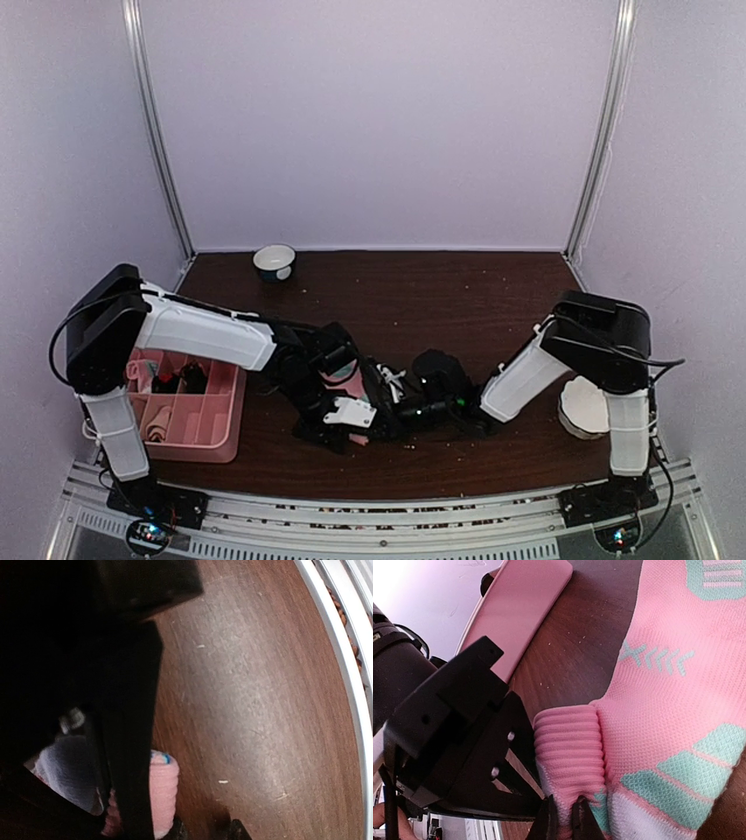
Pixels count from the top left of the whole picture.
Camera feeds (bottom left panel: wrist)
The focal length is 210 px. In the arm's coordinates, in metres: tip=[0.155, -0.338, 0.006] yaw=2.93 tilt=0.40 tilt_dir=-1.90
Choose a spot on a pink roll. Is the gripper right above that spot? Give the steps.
Pink roll: pixel (162, 791)
Where the gripper would land: (206, 819)
Gap right in the image ≈ -0.018 m
Gap up in the image ≈ 0.025 m
Image right, in the arm's axes = (cos(yaw), sin(yaw)) = (cos(2.93), sin(2.93)) = (-0.978, 0.210)
Image up, in the arm's axes = (-sin(yaw), cos(yaw)) = (-0.210, -0.978)
Move = gap right × image right + gap up × image up = -0.018 × (-0.978, 0.210) + 0.025 × (-0.210, -0.978) = (0.012, -0.028) m
Target = tip + move = (0.155, -0.338) + (0.012, -0.028) = (0.167, -0.366) m
Distance to move = √(0.012² + (-0.028)²) = 0.030 m
Lined up (within 0.02 m)? 0.030 ≥ 0.02, so no
